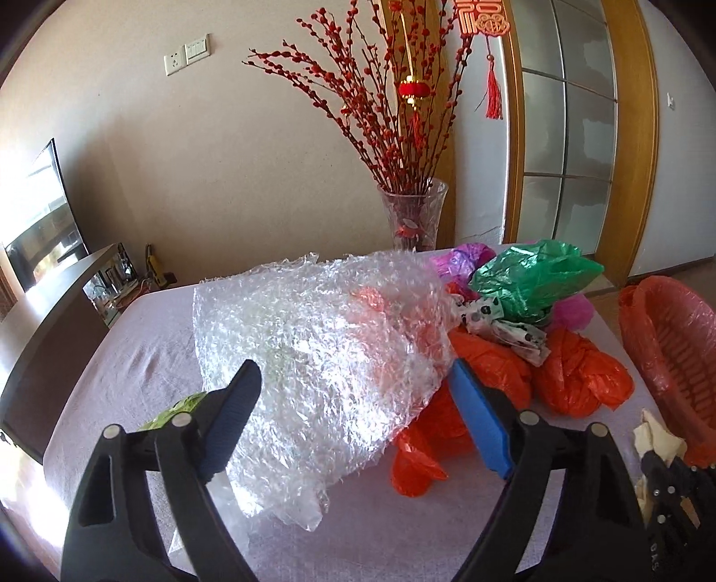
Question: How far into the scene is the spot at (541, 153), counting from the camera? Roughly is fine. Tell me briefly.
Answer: The distance between the lens and the spot at (541, 153) is 95 centimeters.

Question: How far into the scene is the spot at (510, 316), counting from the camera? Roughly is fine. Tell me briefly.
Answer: The distance between the lens and the spot at (510, 316) is 17 centimeters.

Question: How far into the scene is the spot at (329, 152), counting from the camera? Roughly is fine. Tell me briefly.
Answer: The distance between the lens and the spot at (329, 152) is 73 centimeters.

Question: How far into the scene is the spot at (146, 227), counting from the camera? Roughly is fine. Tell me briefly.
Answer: The distance between the lens and the spot at (146, 227) is 82 centimeters.

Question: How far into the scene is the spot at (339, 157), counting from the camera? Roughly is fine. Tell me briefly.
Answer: The distance between the lens and the spot at (339, 157) is 74 centimeters.

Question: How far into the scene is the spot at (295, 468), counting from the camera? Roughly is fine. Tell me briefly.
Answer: The distance between the lens and the spot at (295, 468) is 11 centimeters.

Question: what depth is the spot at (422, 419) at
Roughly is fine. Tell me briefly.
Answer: From the lens, the spot at (422, 419) is about 16 centimeters away.

